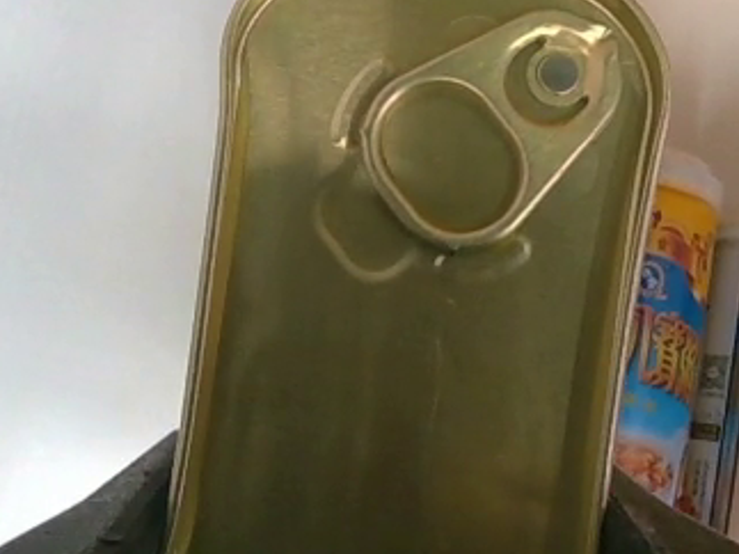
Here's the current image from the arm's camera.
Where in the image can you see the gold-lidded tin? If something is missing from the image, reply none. (424,326)
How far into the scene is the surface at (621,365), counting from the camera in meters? 0.110 m.
